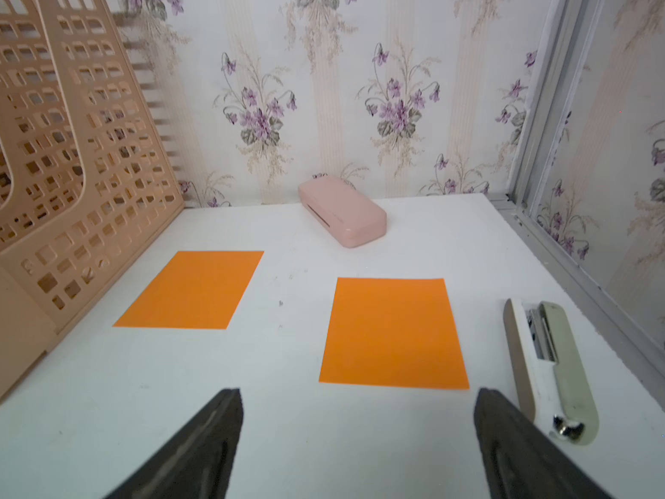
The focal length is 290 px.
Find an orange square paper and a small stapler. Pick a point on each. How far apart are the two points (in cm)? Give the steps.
Orange square paper: at (391, 344), depth ≈ 25.7 cm
Small stapler: at (556, 403), depth ≈ 19.3 cm
Gap across the image ≈ 10.4 cm
Depth gap = 25.7 − 19.3 = 6.4 cm
Distance = √(gap across the image² + depth gap²) = √(10.4² + 6.4²) = 12.2 cm
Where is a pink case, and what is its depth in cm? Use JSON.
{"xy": [354, 220], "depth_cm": 37.8}
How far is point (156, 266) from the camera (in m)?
0.361
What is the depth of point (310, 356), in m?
0.251
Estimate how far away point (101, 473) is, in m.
0.190
